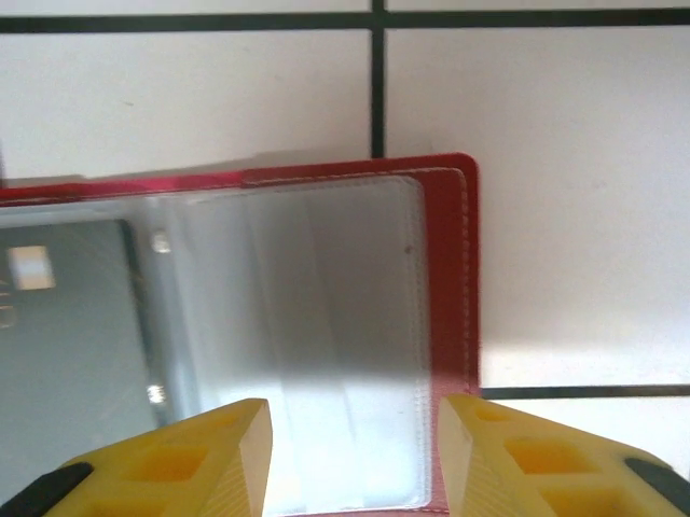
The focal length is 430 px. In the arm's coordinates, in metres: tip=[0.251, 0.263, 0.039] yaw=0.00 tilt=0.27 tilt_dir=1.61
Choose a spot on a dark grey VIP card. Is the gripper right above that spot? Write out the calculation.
Dark grey VIP card: at (72, 368)
Spot straight below the gripper: (354, 373)
Offset right in the image ≈ -0.077 m
Offset up in the image ≈ 0.003 m
Image right, in the arm's axes = (cos(yaw), sin(yaw)) = (cos(0.00), sin(0.00)) = (1.000, 0.000)
Image up, in the arm's axes = (-sin(yaw), cos(yaw)) = (0.000, 1.000)
Move = offset right × image right + offset up × image up = -0.077 × (1.000, 0.000) + 0.003 × (0.000, 1.000) = (-0.077, 0.003) m
Goal = tip + move = (0.251, 0.263) + (-0.077, 0.003) = (0.174, 0.266) m
Length of the move = √((-0.077)² + 0.003²) = 0.077 m
Lined up (within 0.02 m)? 0.077 ≥ 0.02, so no
